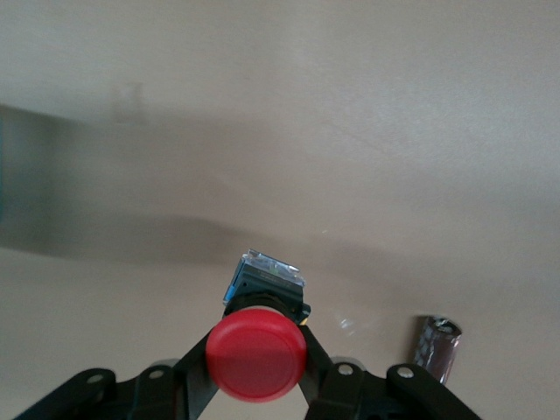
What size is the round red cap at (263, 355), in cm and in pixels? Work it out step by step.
Real size ~ 3.8 cm
Endpoints: (206, 355), (305, 355)
Apparent size = 305 - 206 = 99 px
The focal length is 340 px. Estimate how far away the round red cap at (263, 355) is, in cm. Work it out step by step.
Depth = focal length * real size / apparent size = 340 * 3.8 / 99 = 13.1 cm
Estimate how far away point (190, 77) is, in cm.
23.8
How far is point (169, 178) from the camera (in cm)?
25.7
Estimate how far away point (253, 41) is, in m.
0.232
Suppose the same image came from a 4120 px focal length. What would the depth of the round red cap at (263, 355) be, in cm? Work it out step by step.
Depth = focal length * real size / apparent size = 4120 * 3.8 / 99 = 158.1 cm
